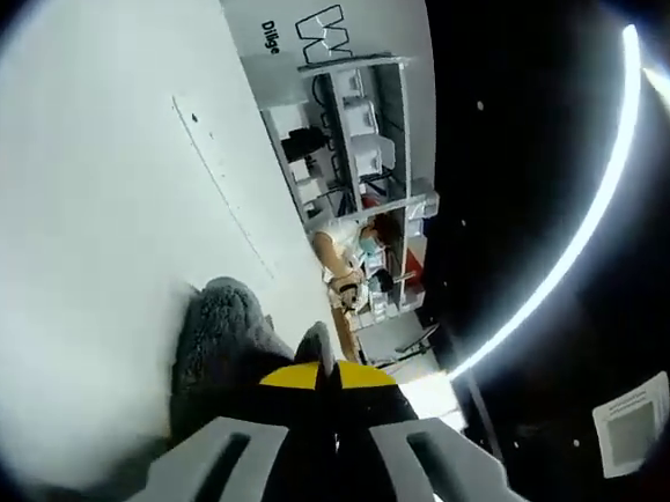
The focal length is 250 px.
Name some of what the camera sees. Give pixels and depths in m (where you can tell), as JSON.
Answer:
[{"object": "seated person", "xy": [350, 260]}, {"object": "white table", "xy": [90, 185]}, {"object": "grey towel", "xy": [223, 336], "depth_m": 0.111}]

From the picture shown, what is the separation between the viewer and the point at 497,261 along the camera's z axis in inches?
104.33

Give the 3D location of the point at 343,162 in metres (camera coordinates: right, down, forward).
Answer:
(0.094, -0.972, 2.573)

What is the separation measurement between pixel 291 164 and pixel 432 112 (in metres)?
1.840

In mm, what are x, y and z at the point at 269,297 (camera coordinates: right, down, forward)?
(-79, 57, 285)

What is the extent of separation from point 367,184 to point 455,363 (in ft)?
13.945

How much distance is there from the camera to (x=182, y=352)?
0.314 feet

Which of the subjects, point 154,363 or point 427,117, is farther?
point 427,117

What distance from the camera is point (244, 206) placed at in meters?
0.295

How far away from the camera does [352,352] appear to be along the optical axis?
1.105 m

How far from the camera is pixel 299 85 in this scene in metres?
1.349

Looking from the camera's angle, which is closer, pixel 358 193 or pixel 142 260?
pixel 142 260

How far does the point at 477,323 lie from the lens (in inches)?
136.74

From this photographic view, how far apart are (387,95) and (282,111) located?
38.92 inches

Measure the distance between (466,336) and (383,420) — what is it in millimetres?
4773

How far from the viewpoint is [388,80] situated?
1767 mm

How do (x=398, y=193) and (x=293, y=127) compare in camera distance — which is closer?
(x=293, y=127)

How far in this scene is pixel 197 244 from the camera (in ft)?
0.501
